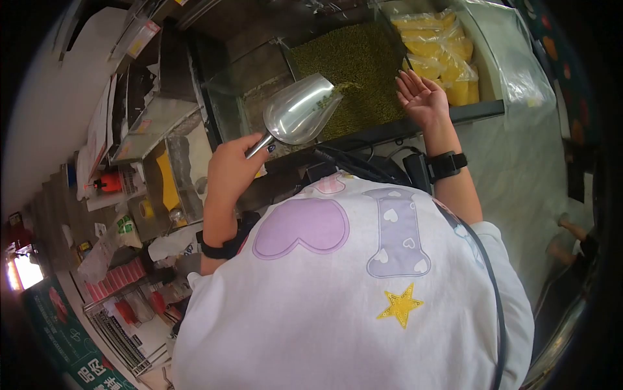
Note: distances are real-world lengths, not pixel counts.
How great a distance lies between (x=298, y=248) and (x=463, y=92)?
609 mm

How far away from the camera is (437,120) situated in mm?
247

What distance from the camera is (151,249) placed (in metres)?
1.27

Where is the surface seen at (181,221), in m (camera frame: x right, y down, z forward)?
(-0.571, 0.116, 0.803)

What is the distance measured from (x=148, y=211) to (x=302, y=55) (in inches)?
39.10

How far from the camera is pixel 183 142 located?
75.7 centimetres

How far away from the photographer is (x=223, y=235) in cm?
27.0

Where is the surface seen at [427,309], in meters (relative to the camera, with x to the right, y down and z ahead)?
(0.093, 0.084, 0.110)

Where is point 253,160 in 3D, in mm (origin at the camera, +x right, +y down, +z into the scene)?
(-69, -49, 269)

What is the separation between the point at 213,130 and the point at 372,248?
565mm

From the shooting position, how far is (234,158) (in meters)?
0.25

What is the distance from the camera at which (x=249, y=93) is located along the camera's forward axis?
684 millimetres

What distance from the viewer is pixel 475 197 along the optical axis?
22.5 centimetres

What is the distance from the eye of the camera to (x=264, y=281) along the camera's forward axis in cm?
14.0

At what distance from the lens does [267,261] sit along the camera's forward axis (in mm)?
148

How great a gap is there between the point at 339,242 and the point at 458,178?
0.753ft

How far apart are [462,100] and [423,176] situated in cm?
39.4

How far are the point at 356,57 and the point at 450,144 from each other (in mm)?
374
